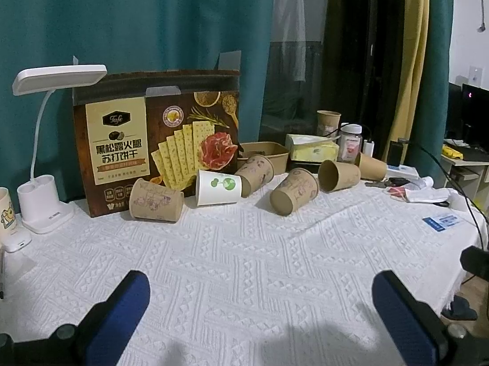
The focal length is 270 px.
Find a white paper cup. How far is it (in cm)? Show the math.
Pixel: (214, 187)
Endpoints: (196, 187), (241, 187)
Span in pixels = 241 - 196 = 45 px
Real span ≈ 8.8 cm
Distance = focal length × real span / span in pixels = 270 × 8.8 / 45 = 52.8 cm
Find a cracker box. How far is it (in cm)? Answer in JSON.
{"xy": [155, 127], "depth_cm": 46.8}
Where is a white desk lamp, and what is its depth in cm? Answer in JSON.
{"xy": [44, 213], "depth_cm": 40.7}
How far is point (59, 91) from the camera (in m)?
0.42
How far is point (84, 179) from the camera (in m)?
0.42
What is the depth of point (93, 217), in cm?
45.5
